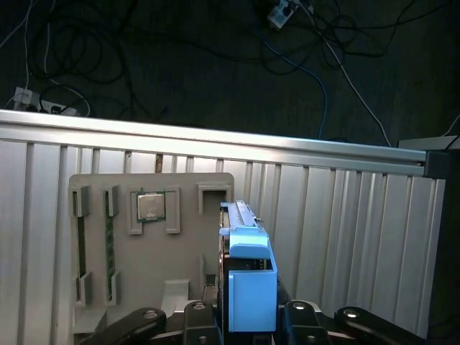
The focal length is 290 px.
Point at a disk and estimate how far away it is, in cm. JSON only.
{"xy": [251, 288], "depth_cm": 11.4}
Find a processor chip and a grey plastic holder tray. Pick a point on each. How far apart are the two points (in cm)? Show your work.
Processor chip: at (152, 207), depth ≈ 35.3 cm
Grey plastic holder tray: at (187, 216), depth ≈ 36.5 cm
Offset in the image plane ≈ 4.5 cm
Depth offset = 36.5 − 35.3 = 1.2 cm
Straight-line distance = √(offset in the image plane² + depth offset²) = √(4.5² + 1.2²) = 4.7 cm
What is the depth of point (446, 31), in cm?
124.5
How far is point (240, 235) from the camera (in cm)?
12.7
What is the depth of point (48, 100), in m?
1.11
